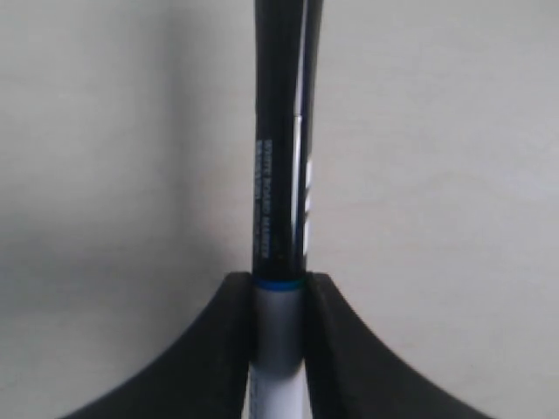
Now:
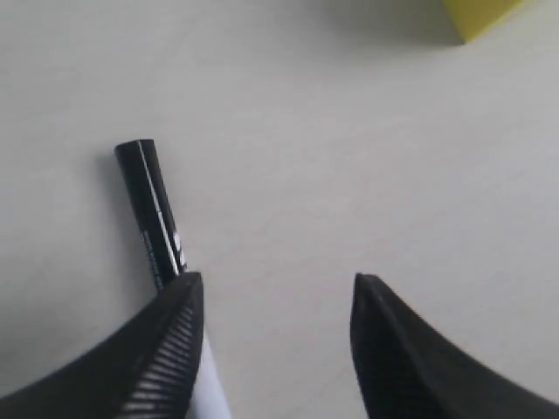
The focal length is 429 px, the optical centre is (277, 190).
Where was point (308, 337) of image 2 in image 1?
[414, 333]
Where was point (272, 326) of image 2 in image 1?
[375, 306]
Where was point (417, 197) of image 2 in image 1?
out of view
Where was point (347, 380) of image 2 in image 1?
hidden
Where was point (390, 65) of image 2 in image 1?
out of view
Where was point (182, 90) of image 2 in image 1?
out of view
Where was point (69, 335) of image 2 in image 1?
[119, 237]
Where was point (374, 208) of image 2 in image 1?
out of view
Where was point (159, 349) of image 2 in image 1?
on the gripper
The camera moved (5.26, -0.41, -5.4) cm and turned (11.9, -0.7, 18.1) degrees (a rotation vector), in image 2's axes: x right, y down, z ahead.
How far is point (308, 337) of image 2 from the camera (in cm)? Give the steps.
In image 1: (414, 333)
Lens distortion: small
With the camera's turn undone = (414, 333) rotated by (-11.9, 0.7, -18.1) degrees = (488, 383)
Disparity in x = 488 − 308 = 180 px
Pixels from centre = 488 − 277 = 211 px
Depth = (focal length × move right − pixels from centre × move ahead) ÷ disparity = (429 × 5.26 − 211 × (-5.4)) ÷ 180 = (2256.54 − (-1139.4)) ÷ 180 = 3395.94 ÷ 180 = 18.9 cm
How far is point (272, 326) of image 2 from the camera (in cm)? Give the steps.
In image 1: (375, 306)
Lens distortion: small
With the camera's turn undone = (375, 306) rotated by (-11.9, 0.7, -18.1) degrees = (436, 366)
Disparity in x = 436 − 272 = 164 px
Pixels from centre = 436 − 277 = 159 px
Depth = (focal length × move right − pixels from centre × move ahead) ÷ disparity = (429 × 5.26 − 159 × (-5.4)) ÷ 164 = (2256.54 − (-858.6)) ÷ 164 = 3115.14 ÷ 164 = 19.0 cm
